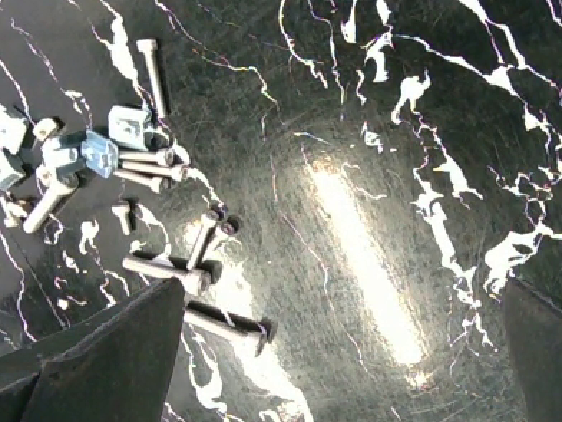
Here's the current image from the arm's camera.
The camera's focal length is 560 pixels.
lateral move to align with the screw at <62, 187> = 14 cm left
